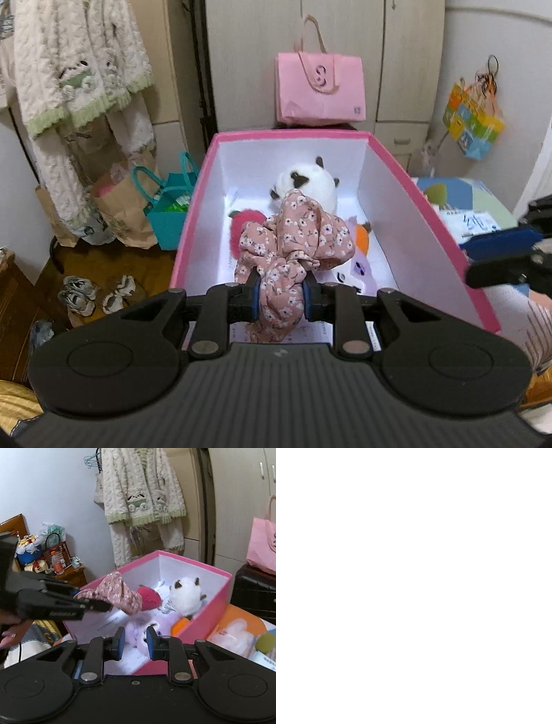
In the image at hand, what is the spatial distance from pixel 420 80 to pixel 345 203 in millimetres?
999

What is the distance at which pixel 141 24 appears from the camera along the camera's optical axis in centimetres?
70.2

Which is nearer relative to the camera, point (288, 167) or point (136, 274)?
point (288, 167)

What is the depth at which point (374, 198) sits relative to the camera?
12.31 inches

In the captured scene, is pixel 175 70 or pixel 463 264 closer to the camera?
pixel 463 264

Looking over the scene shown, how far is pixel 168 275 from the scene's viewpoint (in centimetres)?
104.2

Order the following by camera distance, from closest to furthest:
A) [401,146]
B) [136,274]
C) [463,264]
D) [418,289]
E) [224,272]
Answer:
[463,264], [418,289], [224,272], [136,274], [401,146]

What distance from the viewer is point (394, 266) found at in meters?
0.263

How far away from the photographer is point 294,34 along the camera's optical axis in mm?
775

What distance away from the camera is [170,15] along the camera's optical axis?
74.0 cm

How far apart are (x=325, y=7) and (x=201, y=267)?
98.0 centimetres

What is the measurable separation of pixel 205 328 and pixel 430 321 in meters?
0.073

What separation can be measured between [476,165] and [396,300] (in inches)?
43.08

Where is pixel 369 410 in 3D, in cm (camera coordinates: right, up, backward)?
(1.8, -4.0, -3.8)

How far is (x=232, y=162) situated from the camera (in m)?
0.327

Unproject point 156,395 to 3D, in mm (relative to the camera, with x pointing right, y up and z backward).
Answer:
(-26, -39, -40)

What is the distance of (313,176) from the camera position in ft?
0.980

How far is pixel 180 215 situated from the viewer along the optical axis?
0.819 metres

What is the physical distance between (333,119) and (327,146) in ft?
1.993

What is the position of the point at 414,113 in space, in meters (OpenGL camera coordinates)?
(0.653, 0.483, -1.052)

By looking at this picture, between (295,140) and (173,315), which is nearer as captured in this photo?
(173,315)

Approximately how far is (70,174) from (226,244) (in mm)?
653

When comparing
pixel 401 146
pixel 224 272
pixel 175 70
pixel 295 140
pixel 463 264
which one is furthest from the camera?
pixel 401 146
